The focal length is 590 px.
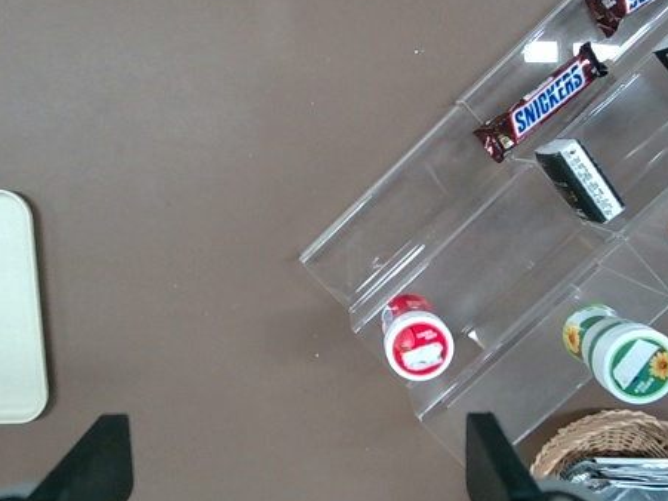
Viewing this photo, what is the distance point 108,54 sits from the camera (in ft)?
1.969

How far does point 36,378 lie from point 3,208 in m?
0.188

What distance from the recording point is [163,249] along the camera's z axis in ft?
2.069

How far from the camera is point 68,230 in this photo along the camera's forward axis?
2.065ft

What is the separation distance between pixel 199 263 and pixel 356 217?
17.5 centimetres

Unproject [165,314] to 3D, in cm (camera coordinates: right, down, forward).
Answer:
(-18.2, 6.9, 64.2)

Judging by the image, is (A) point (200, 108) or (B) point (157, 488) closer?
(A) point (200, 108)

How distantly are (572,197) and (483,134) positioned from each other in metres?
0.106

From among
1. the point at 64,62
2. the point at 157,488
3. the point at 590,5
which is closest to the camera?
the point at 590,5

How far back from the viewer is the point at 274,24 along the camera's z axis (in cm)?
58.9

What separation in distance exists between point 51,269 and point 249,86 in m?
0.289

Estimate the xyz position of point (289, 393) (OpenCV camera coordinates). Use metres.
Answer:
(-0.048, 0.155, 0.650)

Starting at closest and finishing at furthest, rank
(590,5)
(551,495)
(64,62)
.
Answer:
(551,495)
(590,5)
(64,62)

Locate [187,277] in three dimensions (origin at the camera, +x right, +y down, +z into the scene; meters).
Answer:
(-0.157, 0.029, 0.635)

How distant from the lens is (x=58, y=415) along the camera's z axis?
0.666m

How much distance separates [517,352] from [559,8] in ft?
1.126

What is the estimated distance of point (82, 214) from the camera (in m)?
0.626

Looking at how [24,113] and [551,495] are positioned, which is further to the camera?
[24,113]

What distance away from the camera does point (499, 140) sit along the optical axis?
0.527 metres

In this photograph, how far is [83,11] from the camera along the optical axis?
0.594m

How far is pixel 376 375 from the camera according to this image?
2.124 ft

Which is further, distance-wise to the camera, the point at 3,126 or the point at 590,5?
the point at 3,126

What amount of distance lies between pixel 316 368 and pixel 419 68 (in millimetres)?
336
